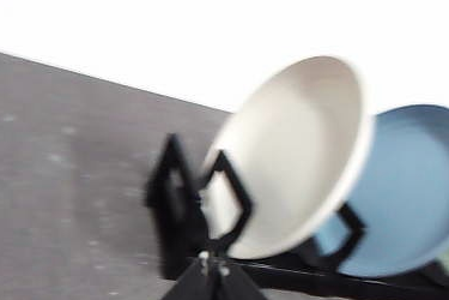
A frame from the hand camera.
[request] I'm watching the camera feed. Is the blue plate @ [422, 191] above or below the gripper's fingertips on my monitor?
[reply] above
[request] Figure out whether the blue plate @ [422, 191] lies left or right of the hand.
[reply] right
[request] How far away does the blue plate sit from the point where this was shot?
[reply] approx. 52.6 cm
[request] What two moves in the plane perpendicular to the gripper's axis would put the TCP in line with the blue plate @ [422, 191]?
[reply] right 20.1 cm, down 13.9 cm
